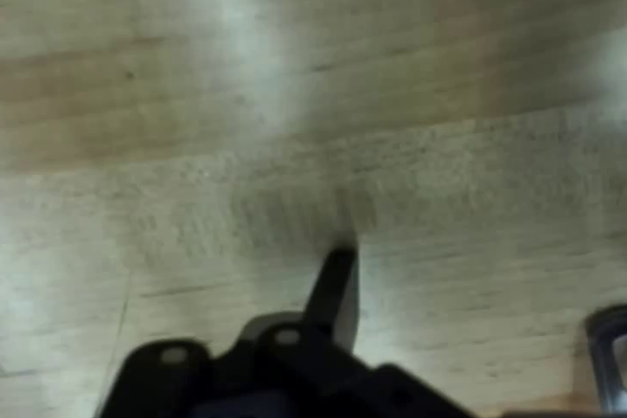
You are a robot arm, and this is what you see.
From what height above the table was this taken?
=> It's 141 mm up.
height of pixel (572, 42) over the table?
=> It's 0 mm up.
